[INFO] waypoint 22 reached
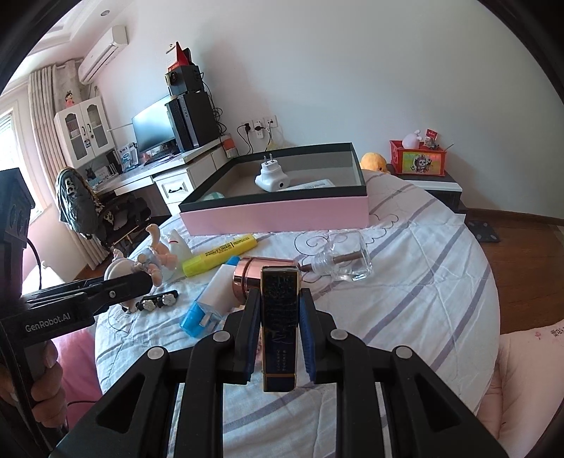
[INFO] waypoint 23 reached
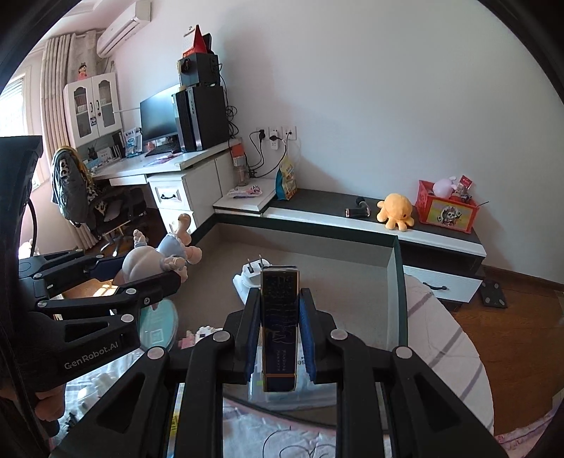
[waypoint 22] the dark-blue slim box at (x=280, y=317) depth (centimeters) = 10.2
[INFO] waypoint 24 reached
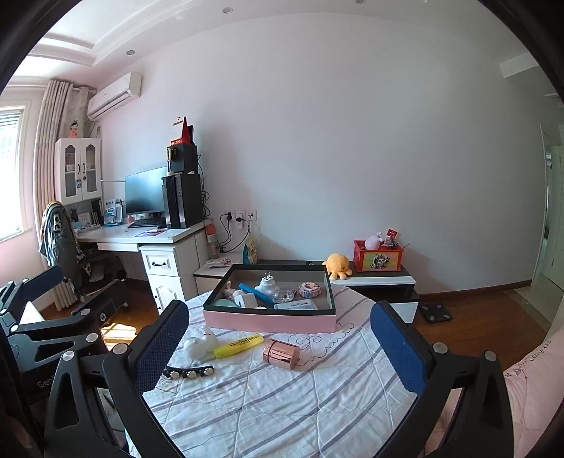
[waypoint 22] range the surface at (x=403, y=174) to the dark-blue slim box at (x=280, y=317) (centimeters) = 128.0
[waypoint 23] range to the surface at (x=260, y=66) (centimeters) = 95.6
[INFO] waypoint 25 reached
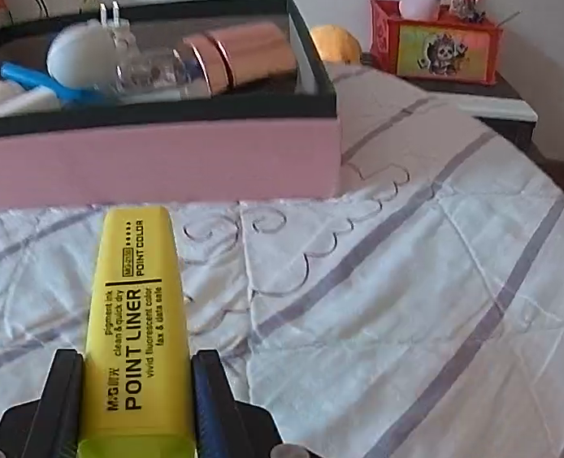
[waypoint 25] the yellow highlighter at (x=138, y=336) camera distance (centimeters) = 11.3
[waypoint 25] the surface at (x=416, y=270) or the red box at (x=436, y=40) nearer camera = surface at (x=416, y=270)
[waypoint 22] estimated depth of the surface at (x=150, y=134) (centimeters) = 139.0
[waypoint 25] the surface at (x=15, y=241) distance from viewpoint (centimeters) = 23.5
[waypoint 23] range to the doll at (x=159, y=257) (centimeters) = 14.8
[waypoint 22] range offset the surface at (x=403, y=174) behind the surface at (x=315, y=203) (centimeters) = 80.4
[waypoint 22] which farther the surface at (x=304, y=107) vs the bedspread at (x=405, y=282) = surface at (x=304, y=107)
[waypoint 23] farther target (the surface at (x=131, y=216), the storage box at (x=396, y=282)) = surface at (x=131, y=216)
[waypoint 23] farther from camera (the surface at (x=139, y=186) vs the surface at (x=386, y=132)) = surface at (x=139, y=186)
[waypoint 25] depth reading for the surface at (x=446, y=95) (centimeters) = 117.1
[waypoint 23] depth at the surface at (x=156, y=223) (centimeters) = 188.9
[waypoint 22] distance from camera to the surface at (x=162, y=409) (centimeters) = 4.3
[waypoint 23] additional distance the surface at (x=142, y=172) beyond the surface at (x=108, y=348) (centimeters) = 94.5
